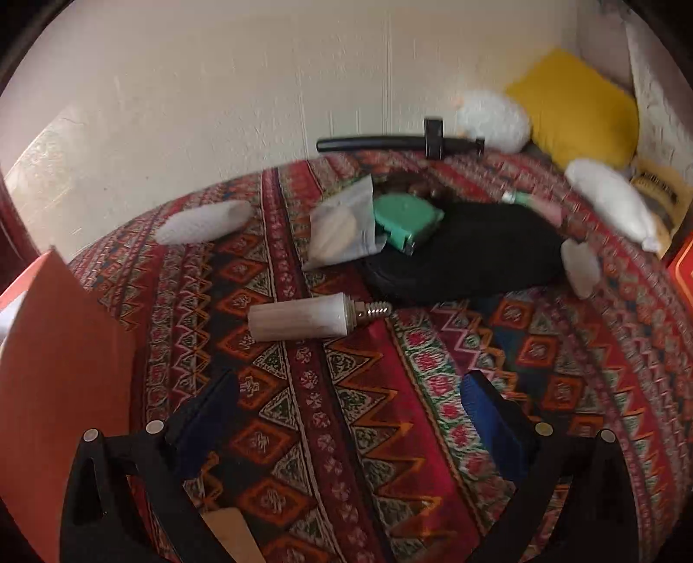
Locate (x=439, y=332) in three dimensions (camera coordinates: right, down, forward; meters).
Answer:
(0.070, 0.030, 0.193)

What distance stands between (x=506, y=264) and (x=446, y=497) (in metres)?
0.19

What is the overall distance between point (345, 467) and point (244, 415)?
2.98 inches

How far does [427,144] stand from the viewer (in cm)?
38.1

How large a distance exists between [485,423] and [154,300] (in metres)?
0.30

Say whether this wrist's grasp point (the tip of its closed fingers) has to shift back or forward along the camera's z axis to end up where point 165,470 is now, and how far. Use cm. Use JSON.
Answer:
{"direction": "back", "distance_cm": 8.5}

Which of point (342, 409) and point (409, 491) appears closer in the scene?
point (409, 491)

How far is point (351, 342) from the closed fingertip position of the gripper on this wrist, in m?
0.06

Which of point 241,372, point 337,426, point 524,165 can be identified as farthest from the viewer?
point 524,165

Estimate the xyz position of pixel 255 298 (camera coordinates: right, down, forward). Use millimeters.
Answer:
(-80, 5, 225)

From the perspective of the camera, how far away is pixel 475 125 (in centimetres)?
43.1

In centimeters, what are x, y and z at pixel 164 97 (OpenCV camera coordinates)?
(-32.7, -35.1, 29.6)

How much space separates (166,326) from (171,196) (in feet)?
1.24

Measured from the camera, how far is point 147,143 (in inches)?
13.53

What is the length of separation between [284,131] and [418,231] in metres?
0.39

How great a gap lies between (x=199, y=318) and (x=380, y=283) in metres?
0.16

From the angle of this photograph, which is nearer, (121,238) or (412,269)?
(412,269)

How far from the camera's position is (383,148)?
429 millimetres

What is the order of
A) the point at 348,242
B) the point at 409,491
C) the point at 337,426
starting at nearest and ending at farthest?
the point at 409,491 < the point at 337,426 < the point at 348,242

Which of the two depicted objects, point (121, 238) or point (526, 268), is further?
point (121, 238)

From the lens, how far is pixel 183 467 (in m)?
0.05

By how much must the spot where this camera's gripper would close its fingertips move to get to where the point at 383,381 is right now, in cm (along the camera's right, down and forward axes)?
(2.5, 2.4, 4.1)

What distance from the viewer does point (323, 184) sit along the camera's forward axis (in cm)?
35.5

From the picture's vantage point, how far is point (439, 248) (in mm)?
214

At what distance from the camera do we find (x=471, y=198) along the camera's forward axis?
0.31 meters

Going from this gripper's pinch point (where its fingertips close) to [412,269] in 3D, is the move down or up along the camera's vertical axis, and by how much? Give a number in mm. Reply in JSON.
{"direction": "up", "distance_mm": 53}

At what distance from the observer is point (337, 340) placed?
19.4 centimetres
